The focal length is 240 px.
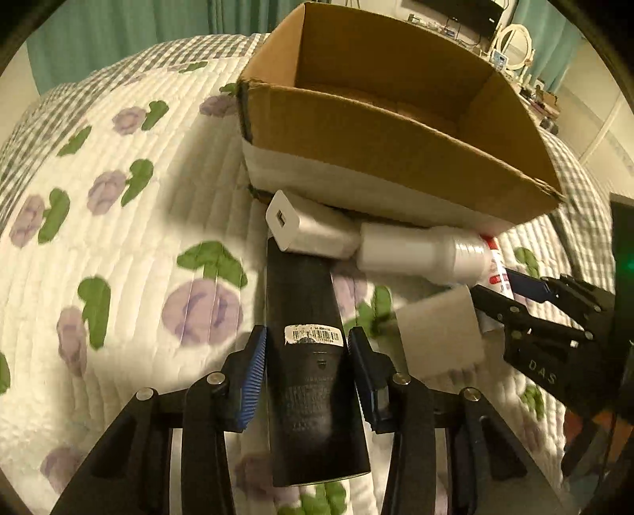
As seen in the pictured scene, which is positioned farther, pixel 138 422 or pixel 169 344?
pixel 169 344

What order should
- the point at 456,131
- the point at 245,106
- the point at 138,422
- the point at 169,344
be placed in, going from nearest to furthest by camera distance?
the point at 138,422 → the point at 245,106 → the point at 169,344 → the point at 456,131

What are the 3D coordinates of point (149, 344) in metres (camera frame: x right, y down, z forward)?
(-0.088, 0.040, 0.110)

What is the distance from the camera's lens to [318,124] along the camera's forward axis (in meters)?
0.094

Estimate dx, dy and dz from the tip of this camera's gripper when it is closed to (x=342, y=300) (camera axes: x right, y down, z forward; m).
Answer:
(0.023, -0.016, 0.026)

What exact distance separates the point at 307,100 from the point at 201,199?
0.374 feet

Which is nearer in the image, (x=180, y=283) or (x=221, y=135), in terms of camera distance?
(x=180, y=283)

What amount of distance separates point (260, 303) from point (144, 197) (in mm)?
123

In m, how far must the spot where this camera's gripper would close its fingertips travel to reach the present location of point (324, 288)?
0.027

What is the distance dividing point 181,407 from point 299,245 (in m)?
0.105

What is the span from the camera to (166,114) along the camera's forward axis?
0.600ft

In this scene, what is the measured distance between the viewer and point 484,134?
181mm

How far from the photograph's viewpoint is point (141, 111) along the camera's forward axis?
0.572 feet

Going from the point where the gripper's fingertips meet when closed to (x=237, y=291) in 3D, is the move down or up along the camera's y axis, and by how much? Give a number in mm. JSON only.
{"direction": "up", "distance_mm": 22}

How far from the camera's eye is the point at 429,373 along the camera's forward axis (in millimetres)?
128

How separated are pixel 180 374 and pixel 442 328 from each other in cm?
15.1

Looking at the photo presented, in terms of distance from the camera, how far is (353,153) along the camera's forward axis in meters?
0.109

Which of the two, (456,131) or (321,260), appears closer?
(321,260)

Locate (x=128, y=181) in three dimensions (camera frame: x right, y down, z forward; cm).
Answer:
(-14.8, -7.4, 15.1)

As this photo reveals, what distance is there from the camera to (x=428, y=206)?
139 mm

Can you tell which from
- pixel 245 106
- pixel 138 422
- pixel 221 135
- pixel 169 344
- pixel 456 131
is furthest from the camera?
pixel 456 131

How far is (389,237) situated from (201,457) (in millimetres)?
149

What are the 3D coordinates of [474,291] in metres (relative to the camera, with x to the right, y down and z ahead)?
(0.129, 0.016, 0.157)

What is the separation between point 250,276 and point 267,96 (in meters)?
0.106

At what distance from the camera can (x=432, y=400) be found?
62 millimetres

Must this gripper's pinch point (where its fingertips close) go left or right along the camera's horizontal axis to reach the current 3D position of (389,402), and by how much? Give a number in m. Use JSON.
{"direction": "right", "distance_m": 0.027}

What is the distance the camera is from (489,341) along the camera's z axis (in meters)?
0.156
